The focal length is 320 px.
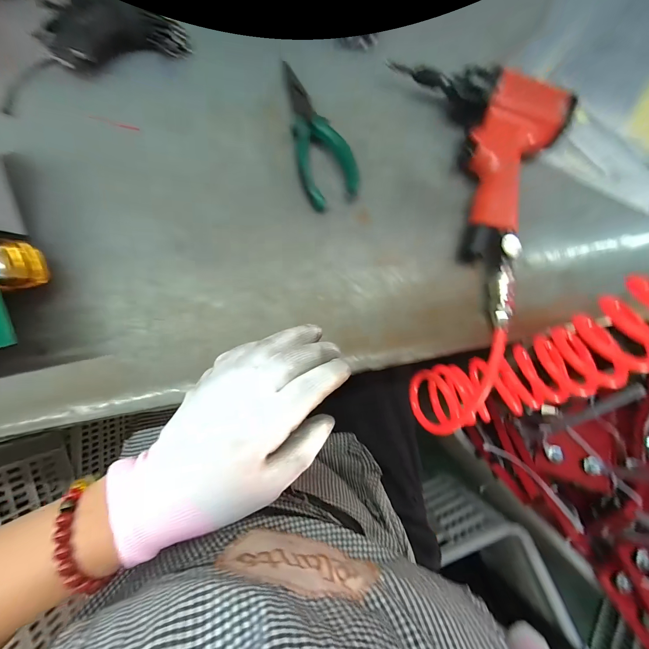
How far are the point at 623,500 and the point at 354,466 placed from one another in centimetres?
70.7

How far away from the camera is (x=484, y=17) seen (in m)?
0.31

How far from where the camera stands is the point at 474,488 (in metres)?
0.89

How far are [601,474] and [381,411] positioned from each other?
0.63 meters

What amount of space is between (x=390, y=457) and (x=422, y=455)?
2.249 feet

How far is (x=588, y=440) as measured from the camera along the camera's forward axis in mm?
692

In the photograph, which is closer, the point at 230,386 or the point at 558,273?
the point at 230,386

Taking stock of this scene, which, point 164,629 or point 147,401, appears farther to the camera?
point 147,401

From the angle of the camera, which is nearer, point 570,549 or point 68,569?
point 68,569

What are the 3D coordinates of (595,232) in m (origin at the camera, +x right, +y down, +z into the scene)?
(0.292, -0.099, 0.341)

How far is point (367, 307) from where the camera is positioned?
0.31 m

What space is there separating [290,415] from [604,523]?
3.033ft

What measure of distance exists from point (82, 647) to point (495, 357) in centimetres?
32.9

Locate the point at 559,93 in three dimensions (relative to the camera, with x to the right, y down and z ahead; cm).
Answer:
(21.7, -21.2, 29.1)

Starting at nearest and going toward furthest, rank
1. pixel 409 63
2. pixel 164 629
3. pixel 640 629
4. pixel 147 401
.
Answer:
pixel 164 629, pixel 147 401, pixel 409 63, pixel 640 629

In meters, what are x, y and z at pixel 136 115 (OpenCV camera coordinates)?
(-0.186, -0.207, 0.313)

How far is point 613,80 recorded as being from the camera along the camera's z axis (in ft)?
1.10

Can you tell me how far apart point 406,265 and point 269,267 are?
134 mm

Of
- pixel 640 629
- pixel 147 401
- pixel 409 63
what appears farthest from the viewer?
pixel 640 629

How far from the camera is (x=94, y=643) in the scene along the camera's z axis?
142 millimetres

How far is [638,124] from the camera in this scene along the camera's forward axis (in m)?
0.33

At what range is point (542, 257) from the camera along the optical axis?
32.9 cm

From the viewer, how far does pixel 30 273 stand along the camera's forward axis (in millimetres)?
259
